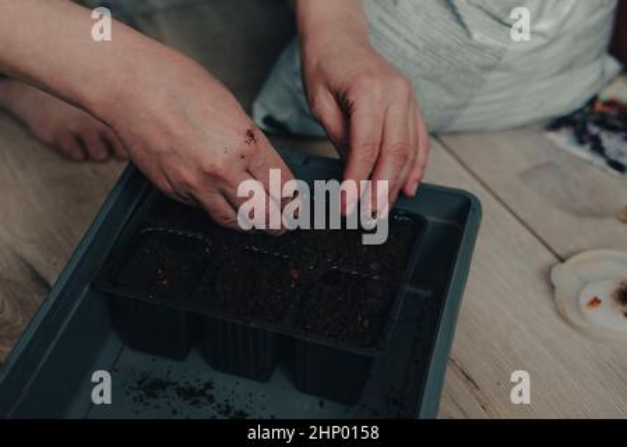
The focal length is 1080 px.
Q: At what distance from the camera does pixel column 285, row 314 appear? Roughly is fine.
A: About 0.59 metres
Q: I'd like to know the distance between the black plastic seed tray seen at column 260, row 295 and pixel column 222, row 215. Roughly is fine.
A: About 0.05 metres
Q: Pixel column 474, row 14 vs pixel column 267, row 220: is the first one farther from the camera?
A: Yes
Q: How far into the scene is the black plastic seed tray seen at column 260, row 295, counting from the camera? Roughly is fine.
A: About 0.61 metres
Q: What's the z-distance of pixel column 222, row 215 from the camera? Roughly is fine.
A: About 0.61 metres
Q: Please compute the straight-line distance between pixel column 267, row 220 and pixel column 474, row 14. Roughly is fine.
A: About 0.21 metres
